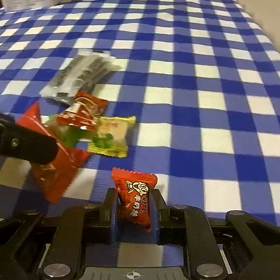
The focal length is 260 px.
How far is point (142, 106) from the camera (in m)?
0.250
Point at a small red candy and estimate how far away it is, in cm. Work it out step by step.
Pixel: (135, 197)
Edges: (128, 219), (135, 171)
Size in pixels = √((135 − 128)² + (219 − 171)²) = 49 px
Physical size ≈ 2.8 cm
Depth = focal length × physical size / size in pixels = 260 × 2.8 / 49 = 14.9 cm
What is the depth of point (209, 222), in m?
0.084
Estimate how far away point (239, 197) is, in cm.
17.7
